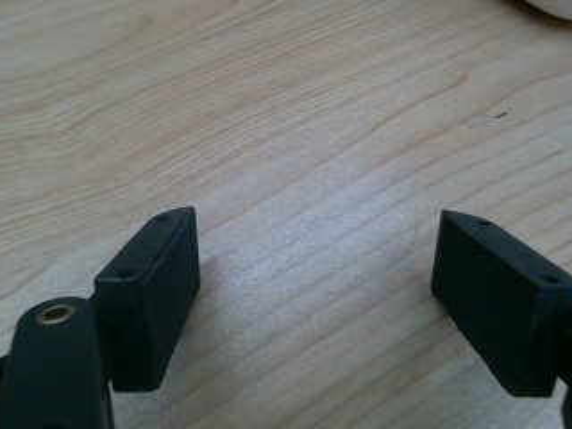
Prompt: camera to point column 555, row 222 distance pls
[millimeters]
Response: 119 millimeters.

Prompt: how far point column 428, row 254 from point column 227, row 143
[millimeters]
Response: 73 millimeters.

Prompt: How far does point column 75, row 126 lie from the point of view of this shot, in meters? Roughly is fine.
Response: 0.13 meters.

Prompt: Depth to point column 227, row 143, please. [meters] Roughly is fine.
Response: 0.13 meters.

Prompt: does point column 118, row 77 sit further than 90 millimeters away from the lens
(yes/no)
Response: Yes.

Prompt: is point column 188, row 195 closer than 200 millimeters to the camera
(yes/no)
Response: Yes.

